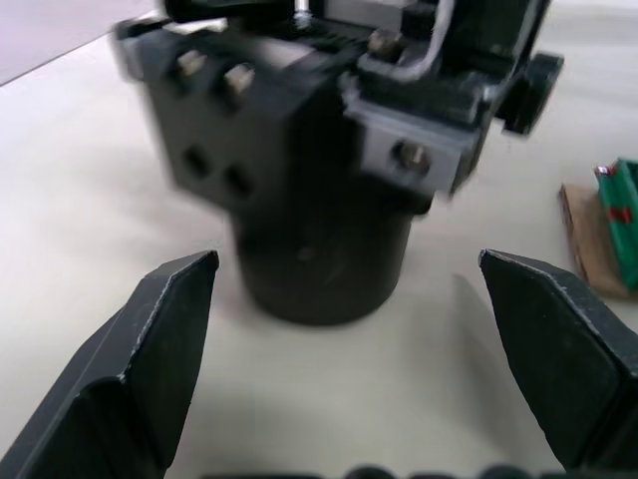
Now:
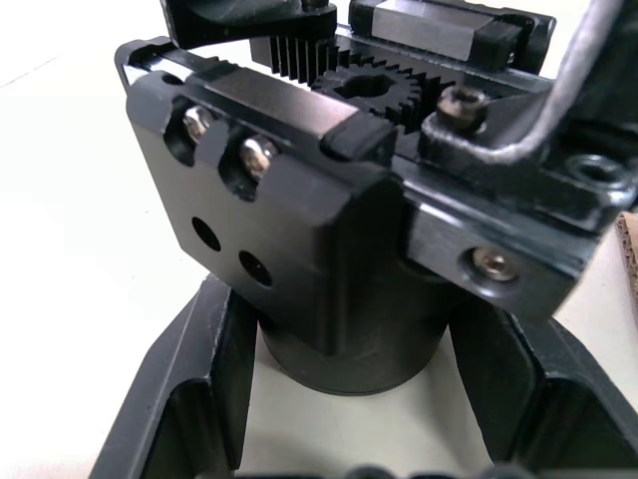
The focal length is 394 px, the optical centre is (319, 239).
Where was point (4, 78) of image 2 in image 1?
[14, 96]
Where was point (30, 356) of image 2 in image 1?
[52, 337]
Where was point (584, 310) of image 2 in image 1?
hidden
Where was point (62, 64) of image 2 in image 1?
[69, 83]
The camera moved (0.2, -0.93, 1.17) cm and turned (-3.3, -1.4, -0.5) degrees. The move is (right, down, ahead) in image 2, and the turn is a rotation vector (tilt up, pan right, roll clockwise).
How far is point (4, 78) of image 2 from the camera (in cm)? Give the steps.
Same point in image 1: (14, 96)
Lens distortion: small
With the camera's turn undone = (14, 96) rotated by (3.3, 1.4, 0.5) degrees = (24, 70)
Disparity in x = 24 - 4 = 20 px
Pixels from centre = 24 - 319 = -295 px
Depth = (focal length * move right - pixels from centre * move ahead) / disparity = (394 * 0.2 - (-295) * 1.17) / 20 = (78.8 - (-345.15)) / 20 = 423.95 / 20 = 21.2 cm
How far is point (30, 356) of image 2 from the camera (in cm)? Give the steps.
Same point in image 1: (52, 337)
Lens distortion: small
With the camera's turn undone = (52, 337) rotated by (3.3, 1.4, 0.5) degrees = (68, 310)
Disparity in y = 310 - 356 = -46 px
Pixels from centre = 310 - 239 = 71 px
Depth = (focal length * move down - pixels from centre * move ahead) / disparity = (394 * (-0.93) - 71 * 1.17) / (-46) = (-366.42 - 83.07) / (-46) = -449.49 / (-46) = 9.8 cm
